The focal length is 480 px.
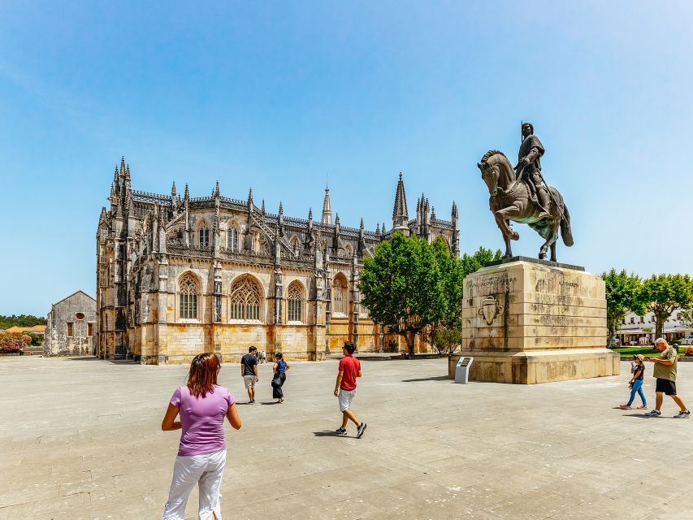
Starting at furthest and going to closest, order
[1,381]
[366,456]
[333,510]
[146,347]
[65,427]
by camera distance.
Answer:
[146,347]
[1,381]
[65,427]
[366,456]
[333,510]

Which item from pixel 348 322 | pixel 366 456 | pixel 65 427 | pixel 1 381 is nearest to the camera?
pixel 366 456

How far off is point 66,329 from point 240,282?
3963cm

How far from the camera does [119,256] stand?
1898 inches

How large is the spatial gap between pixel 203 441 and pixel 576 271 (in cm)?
1638

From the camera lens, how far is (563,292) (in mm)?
16330

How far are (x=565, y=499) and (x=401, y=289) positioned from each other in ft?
114

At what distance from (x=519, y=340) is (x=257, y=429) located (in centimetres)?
931

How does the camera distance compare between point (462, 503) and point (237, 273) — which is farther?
point (237, 273)

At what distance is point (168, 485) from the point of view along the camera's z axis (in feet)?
19.1

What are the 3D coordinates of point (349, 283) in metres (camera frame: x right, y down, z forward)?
(0.41, 2.82, 55.76)

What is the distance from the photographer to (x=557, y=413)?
990 cm

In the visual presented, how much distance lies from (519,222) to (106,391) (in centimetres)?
1613

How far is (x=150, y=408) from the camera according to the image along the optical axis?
12.7 meters

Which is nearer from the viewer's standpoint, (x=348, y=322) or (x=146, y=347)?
(x=146, y=347)

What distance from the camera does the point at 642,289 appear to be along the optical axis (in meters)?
50.3

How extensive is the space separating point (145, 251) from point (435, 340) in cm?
2622

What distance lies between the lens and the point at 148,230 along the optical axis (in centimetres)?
4748

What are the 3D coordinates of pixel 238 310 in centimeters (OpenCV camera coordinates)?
(-887, 418, 3933)

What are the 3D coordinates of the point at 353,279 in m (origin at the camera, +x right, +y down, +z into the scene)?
(0.88, 2.24, 55.59)

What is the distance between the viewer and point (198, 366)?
3.87 metres

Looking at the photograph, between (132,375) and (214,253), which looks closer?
(132,375)

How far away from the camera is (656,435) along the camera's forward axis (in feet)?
25.7
